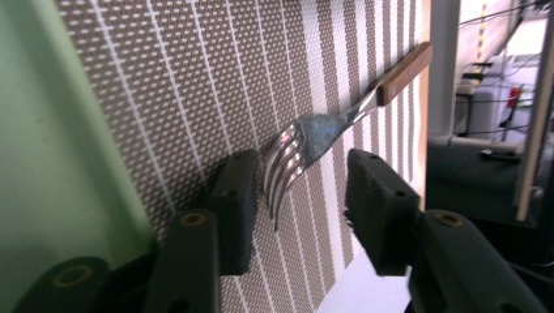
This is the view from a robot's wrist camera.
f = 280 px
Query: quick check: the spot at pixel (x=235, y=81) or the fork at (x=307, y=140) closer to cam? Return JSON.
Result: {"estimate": "spot at pixel (x=235, y=81)"}
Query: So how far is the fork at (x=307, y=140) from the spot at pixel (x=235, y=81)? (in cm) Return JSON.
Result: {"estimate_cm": 4.5}
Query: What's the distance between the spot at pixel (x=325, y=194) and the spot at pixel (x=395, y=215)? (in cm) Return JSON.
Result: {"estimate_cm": 7.5}
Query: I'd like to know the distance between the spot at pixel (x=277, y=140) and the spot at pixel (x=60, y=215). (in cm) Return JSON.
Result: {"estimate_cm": 7.2}
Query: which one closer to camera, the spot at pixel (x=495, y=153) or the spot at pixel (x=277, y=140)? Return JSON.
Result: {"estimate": "spot at pixel (x=277, y=140)"}
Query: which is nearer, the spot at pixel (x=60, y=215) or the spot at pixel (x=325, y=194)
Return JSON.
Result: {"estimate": "spot at pixel (x=60, y=215)"}
